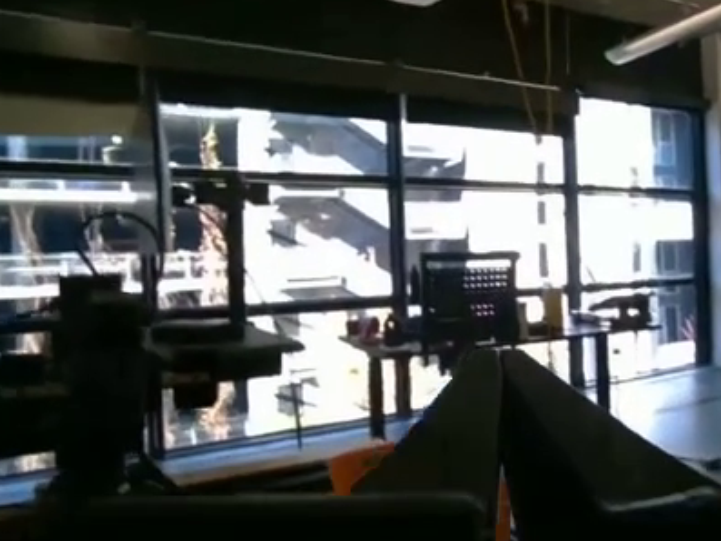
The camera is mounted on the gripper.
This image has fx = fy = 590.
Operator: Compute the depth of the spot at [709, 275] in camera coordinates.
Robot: From the look of it, the spot at [709, 275] is 5.03m from the camera.
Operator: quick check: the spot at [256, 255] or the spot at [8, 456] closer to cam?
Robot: For the spot at [256, 255] versus the spot at [8, 456], closer to the camera is the spot at [8, 456].
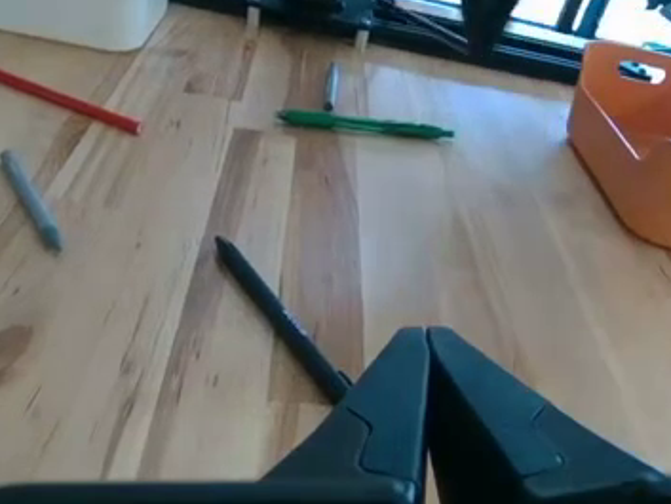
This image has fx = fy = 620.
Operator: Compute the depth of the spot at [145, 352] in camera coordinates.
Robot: From the look of it, the spot at [145, 352] is 0.27m from the camera.
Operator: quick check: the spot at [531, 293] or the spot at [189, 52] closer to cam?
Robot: For the spot at [531, 293] versus the spot at [189, 52], closer to the camera is the spot at [531, 293].
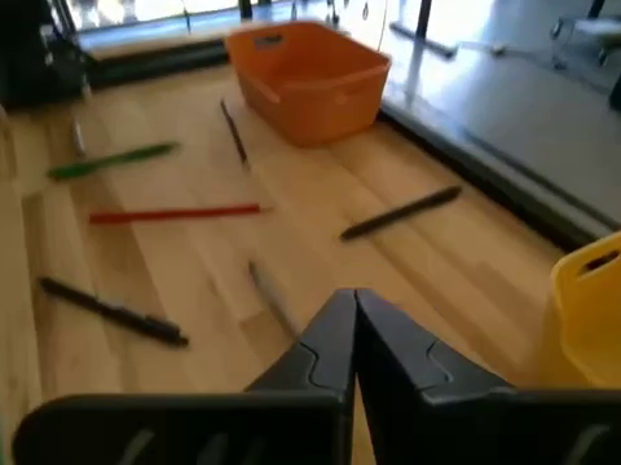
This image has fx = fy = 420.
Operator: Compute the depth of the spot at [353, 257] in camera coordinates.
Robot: From the look of it, the spot at [353, 257] is 0.36m from the camera.
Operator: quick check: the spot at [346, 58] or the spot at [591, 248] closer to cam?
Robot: For the spot at [346, 58] versus the spot at [591, 248], closer to the camera is the spot at [591, 248].
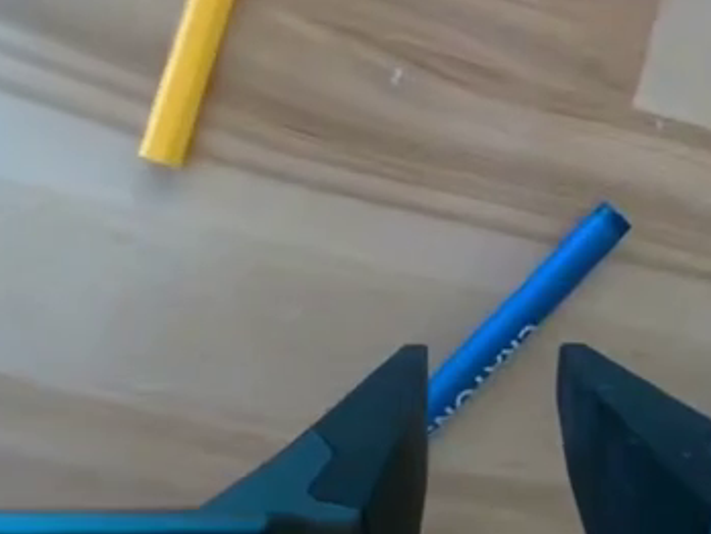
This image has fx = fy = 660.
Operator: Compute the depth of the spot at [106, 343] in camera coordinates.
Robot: From the look of it, the spot at [106, 343] is 0.13m from the camera.
